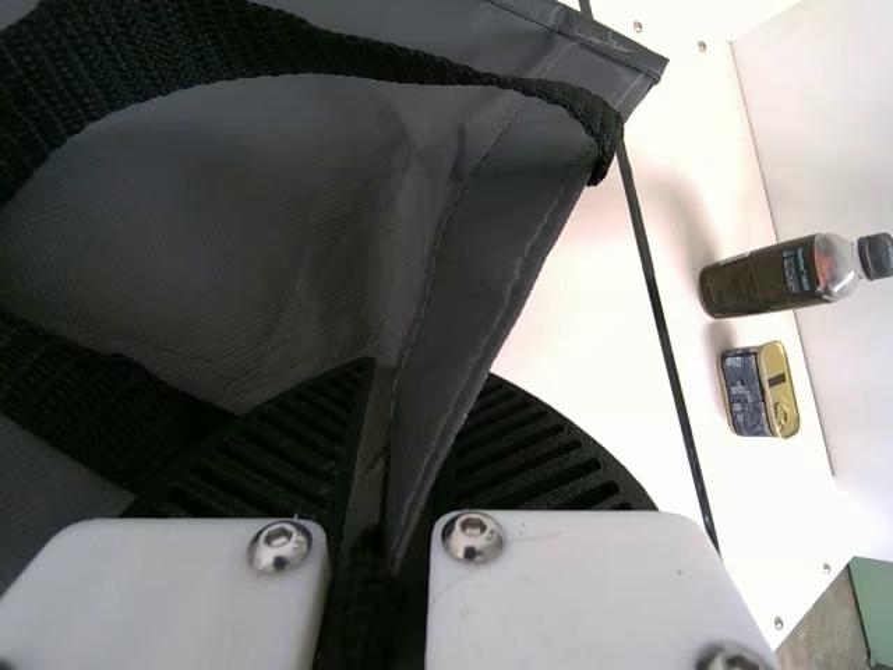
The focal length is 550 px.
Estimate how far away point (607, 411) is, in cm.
46.6
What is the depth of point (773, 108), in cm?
69.0
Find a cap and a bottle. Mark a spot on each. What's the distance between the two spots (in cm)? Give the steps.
Cap: at (875, 247), depth ≈ 46.3 cm
Bottle: at (819, 268), depth ≈ 48.9 cm
Difference in the image plane ≈ 3.4 cm
Depth difference = 48.9 - 46.3 = 2.6 cm
Straight-line distance = sqrt(difference in the image plane^2 + depth difference^2) = sqrt(3.4^2 + 2.6^2) = 4.3 cm
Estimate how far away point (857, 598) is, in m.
1.92
